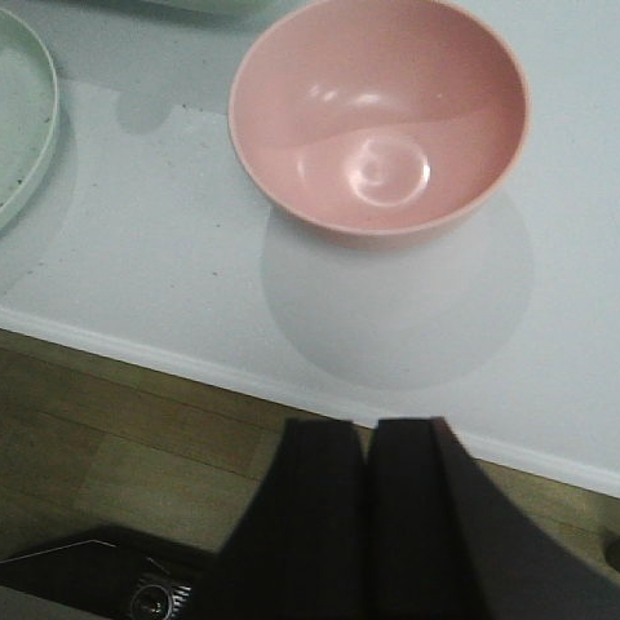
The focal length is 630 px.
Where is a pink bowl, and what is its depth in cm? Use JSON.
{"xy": [379, 110], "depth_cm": 35.2}
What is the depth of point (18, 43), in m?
0.36
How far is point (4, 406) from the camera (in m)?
1.10
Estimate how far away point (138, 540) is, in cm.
100.6
